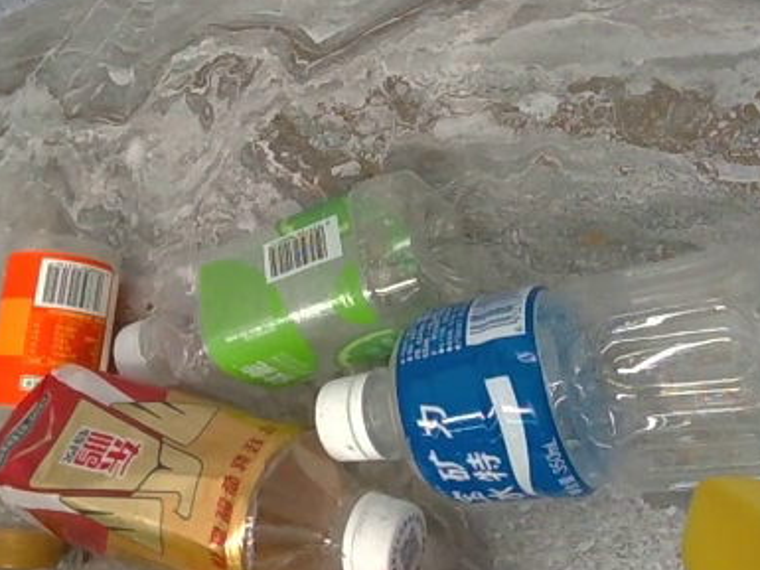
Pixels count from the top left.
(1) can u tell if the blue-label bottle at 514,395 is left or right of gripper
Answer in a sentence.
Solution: Relative to the gripper, the blue-label bottle at 514,395 is on the right.
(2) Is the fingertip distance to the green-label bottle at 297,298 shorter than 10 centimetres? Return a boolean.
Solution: False
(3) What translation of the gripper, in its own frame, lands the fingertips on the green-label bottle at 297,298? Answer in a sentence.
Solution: The TCP reaches the green-label bottle at 297,298 after a tool-frame translation of 0.1 centimetres to the left, 7.1 centimetres down and 17.5 centimetres forward.
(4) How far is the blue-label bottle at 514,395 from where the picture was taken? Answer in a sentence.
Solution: The blue-label bottle at 514,395 has a depth from the camera of 21.7 centimetres.
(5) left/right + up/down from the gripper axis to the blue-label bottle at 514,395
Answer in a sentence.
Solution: In the gripper's own frame, pointing the fingers straight at the blue-label bottle at 514,395 calls for a shift of 6.0 centimetres to the right and 6.3 centimetres down.
